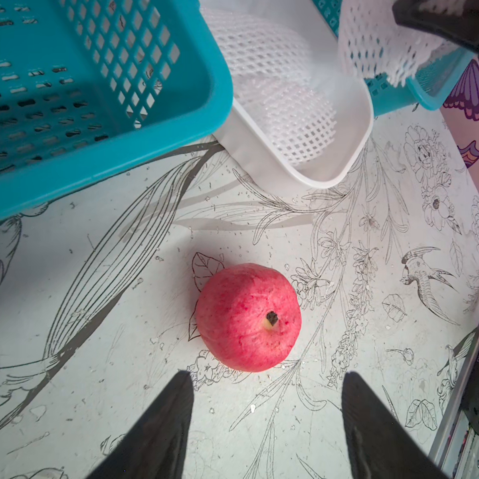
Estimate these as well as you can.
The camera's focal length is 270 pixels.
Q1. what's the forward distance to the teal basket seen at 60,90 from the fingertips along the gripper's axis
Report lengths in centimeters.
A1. 15.8 cm

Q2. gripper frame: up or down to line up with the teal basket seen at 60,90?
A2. up

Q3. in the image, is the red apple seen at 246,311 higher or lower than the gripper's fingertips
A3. higher

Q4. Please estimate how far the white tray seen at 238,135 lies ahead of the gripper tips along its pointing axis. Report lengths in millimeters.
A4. 172 mm

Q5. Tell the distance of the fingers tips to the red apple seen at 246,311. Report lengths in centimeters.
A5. 7.5 cm

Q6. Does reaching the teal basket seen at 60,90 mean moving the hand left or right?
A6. left

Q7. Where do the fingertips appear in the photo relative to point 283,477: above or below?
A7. above

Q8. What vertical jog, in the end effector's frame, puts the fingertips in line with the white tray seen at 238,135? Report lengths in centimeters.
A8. up by 5.6 cm

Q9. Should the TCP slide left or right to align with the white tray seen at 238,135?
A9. left

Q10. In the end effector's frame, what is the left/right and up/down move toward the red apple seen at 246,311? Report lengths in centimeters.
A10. left by 1.5 cm and down by 2.9 cm

